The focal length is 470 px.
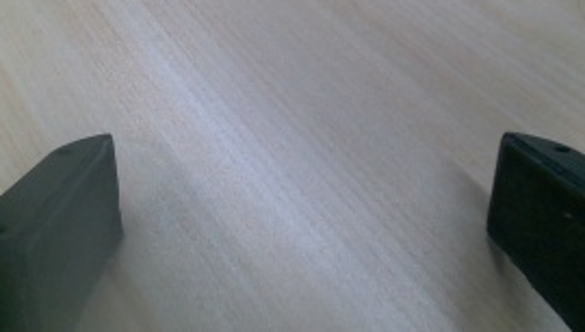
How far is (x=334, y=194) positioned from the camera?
0.107 meters

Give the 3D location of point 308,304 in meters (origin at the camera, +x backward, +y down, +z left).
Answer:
(-0.097, 0.028, -0.003)

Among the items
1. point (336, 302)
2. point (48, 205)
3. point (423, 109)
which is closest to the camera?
point (48, 205)

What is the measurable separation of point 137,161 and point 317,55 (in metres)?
0.053

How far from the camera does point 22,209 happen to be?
6.5 cm

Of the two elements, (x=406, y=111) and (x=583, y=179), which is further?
(x=406, y=111)

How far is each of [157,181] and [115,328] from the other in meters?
0.032

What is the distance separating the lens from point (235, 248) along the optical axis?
101mm

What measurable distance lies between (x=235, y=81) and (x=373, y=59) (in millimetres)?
37

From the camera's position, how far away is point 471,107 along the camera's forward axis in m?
0.119

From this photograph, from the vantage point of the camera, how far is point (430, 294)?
0.099 metres

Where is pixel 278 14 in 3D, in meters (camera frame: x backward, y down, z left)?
(-0.129, -0.042, 0.004)

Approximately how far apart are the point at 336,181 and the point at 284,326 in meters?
0.033

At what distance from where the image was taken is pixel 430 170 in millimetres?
111

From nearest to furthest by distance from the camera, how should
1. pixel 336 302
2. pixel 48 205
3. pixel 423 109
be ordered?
pixel 48 205 < pixel 336 302 < pixel 423 109

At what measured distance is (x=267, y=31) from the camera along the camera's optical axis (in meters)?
0.126

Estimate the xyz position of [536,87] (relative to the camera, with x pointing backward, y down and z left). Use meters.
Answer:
(-0.122, -0.020, -0.061)

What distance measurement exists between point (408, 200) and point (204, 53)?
0.208ft

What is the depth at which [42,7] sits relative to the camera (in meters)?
0.127

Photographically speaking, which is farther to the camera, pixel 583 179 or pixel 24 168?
pixel 24 168

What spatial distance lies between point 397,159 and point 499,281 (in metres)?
0.033

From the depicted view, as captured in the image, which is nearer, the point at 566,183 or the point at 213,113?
the point at 566,183

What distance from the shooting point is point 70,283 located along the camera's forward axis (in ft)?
0.236
